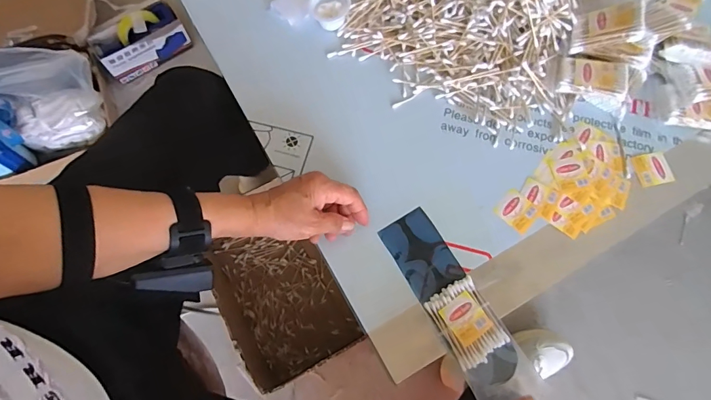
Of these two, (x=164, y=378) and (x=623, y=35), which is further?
(x=623, y=35)

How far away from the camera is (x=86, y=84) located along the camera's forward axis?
861mm

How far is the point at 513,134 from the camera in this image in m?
0.502

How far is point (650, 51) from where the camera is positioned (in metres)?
0.485

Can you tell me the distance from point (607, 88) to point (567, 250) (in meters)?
0.196

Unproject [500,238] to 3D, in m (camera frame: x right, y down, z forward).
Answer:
(0.163, 0.043, 0.465)

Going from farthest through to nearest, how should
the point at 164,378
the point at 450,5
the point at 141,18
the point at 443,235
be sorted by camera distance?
the point at 141,18 > the point at 450,5 > the point at 443,235 > the point at 164,378

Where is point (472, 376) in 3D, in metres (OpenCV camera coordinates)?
(0.117, 0.176, 0.412)

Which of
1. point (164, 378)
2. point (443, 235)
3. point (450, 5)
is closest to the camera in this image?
point (164, 378)

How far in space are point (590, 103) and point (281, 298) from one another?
655 millimetres

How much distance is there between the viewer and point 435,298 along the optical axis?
1.440 feet

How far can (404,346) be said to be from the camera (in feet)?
1.396

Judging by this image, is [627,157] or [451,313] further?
[627,157]

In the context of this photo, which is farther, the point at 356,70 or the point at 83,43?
the point at 83,43

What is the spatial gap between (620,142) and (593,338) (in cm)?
56.9

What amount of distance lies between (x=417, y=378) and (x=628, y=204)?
516 mm

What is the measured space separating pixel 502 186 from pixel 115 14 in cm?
104.9

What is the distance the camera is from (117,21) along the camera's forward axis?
3.289ft

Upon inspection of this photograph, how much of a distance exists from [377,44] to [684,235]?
36.09 inches

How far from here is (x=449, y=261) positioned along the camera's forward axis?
0.457m

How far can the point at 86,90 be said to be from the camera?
0.871 m

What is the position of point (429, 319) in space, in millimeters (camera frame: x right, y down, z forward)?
(78, 125, 432)

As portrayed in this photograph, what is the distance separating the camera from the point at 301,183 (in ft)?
1.342
